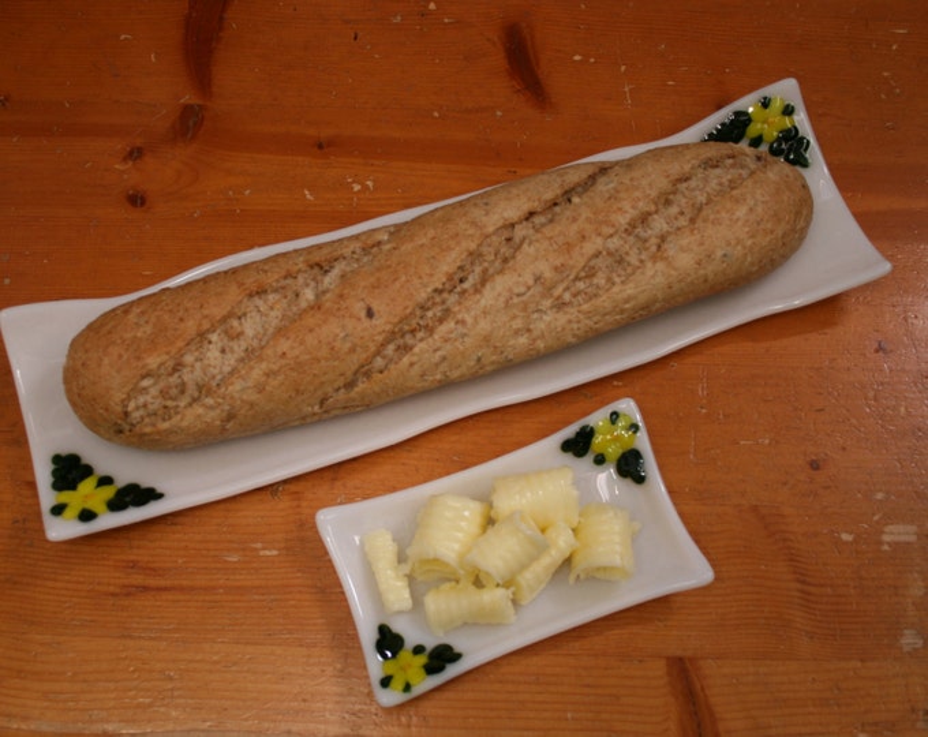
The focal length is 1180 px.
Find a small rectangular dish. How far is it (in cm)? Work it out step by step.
Position in the image: (552, 603)
Edges: (350, 606), (674, 513)
Span in the image = √((674 − 350)² + (606 − 513)²) = 337 px
Physical span ≈ 12.6 cm
Depth = focal length × physical span / span in the image = 1180 × 12.6 / 337 = 44.1 cm
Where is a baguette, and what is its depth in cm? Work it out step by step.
Position in the image: (434, 296)
Edges: (68, 400), (805, 187)
Span in the image = √((805 − 68)² + (400 − 187)²) = 767 px
Physical span ≈ 29.5 cm
Depth = focal length × physical span / span in the image = 1180 × 29.5 / 767 = 45.4 cm
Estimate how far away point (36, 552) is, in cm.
46.3
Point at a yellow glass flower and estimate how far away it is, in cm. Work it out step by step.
Position in the image: (86, 498)
Edges: (58, 504), (115, 487)
Span in the image = √((115 − 58)² + (504 − 487)²) = 59 px
Physical span ≈ 2.3 cm
Depth = focal length × physical span / span in the image = 1180 × 2.3 / 59 = 46.0 cm
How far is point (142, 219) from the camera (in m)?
0.514
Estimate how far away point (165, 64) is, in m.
0.542
